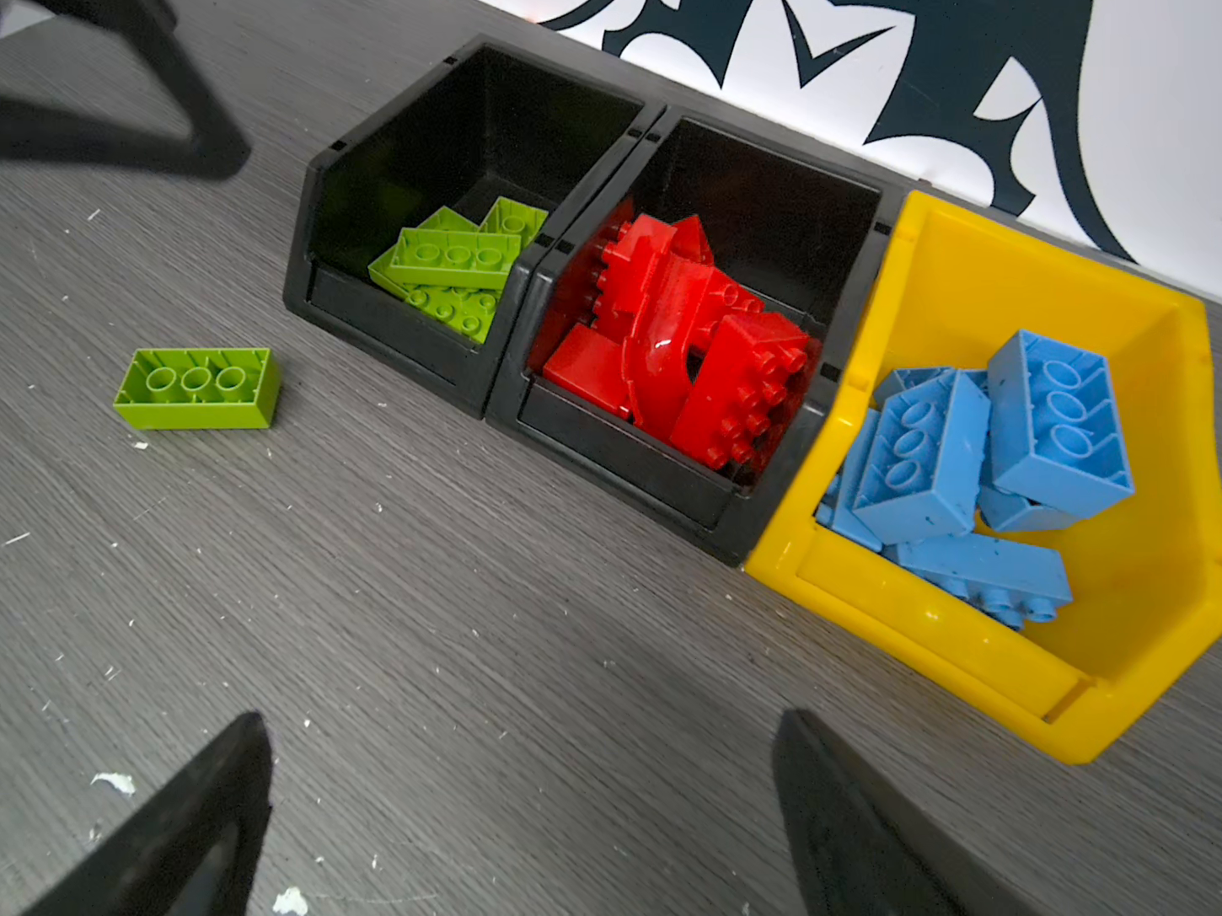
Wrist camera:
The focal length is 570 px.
Operator: which is longer irl, the end black bin at column 510, row 127 or the lime green lego at column 190, row 387
Robot: the end black bin
Operator: In the frame, is the lime green lego at column 190, row 387 to the right or to the left of the end black bin at column 510, row 127?
Robot: left
Operator: Tell me whether the yellow container at column 1066, row 682 needs to go down or up in the image to reach the end black bin at column 510, row 127.
Robot: up
Operator: To be centred horizontally in the shot, must the yellow container at column 1066, row 682 move to the right or to the left?
Robot: left
Operator: To reach the lime green lego at column 190, row 387, which vertical direction in the picture must the end black bin at column 510, row 127 travel?
Robot: down
Operator: To be at the yellow container at column 1066, row 682, must the end black bin at column 510, row 127 go farther from the camera or closer to it?
Robot: closer
Operator: Imagine the robot picked up the lime green lego at column 190, row 387 and placed it at the yellow container at column 1066, row 682. Would it have moved the object closer to the camera or farther from the camera?
Robot: closer
